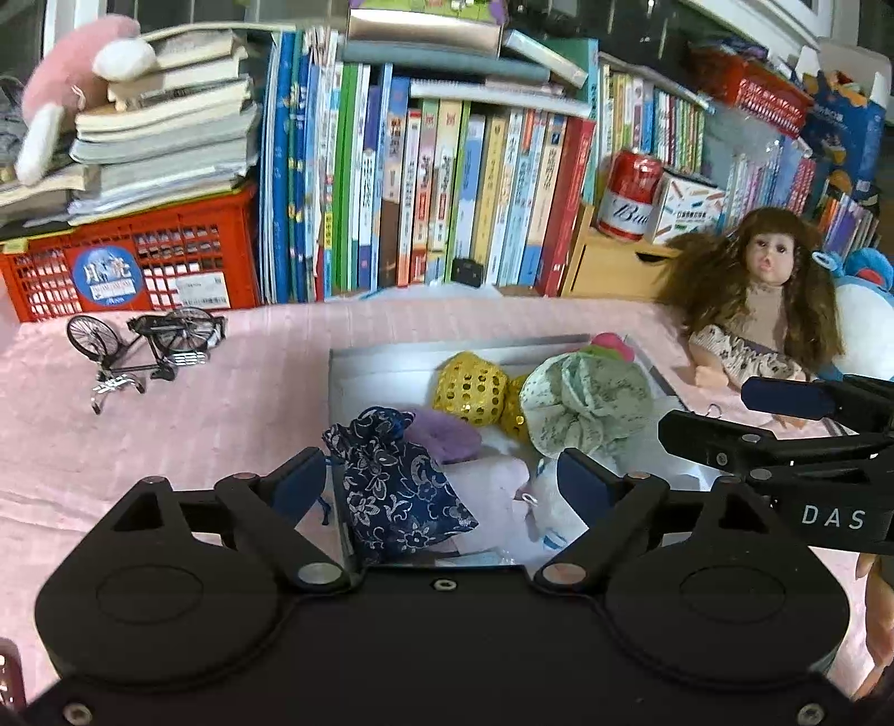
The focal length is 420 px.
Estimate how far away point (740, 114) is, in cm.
39.6
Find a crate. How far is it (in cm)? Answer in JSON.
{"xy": [141, 262], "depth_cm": 35.7}
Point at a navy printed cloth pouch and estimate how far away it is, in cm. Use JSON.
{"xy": [396, 491], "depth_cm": 21.6}
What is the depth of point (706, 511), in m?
0.071
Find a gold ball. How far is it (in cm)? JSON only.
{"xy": [469, 387], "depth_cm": 32.4}
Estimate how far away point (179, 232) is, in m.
0.346
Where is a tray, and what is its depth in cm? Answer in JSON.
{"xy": [390, 358], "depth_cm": 36.2}
